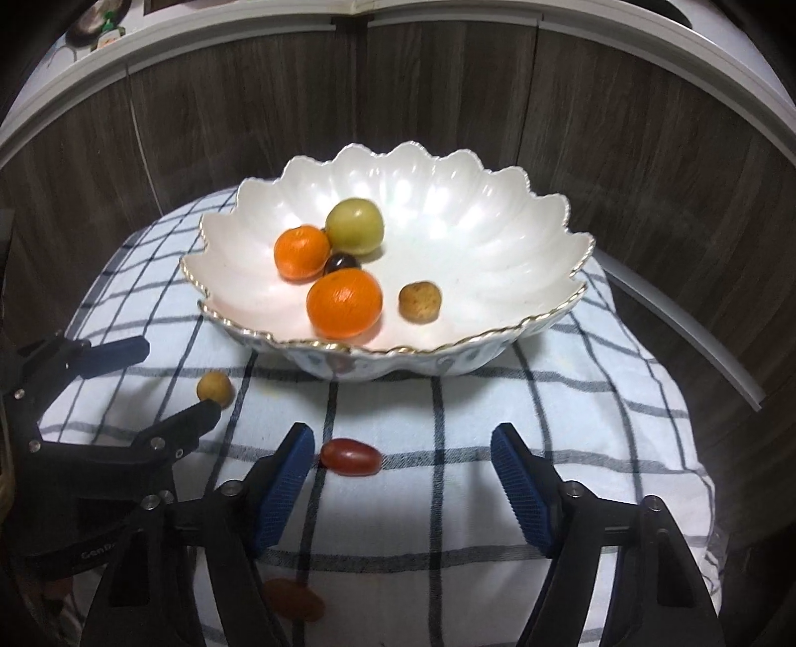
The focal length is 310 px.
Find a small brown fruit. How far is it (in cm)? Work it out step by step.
Position in the image: (421, 301)
Edge pixels: (398, 303), (441, 303)
Span in the image = 441 - 398 = 43 px
Actual span ≈ 2.7 cm
Depth = focal length × actual span / span in the image = 310 × 2.7 / 43 = 19.5 cm
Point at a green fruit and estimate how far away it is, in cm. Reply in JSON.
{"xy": [354, 227], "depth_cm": 21.6}
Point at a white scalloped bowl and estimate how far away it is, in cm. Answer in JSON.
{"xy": [473, 209], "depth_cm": 27.2}
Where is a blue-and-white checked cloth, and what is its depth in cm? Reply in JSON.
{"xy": [597, 423], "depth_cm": 15.5}
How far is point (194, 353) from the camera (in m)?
0.190
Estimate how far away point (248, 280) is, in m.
0.209
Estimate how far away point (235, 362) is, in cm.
18.7
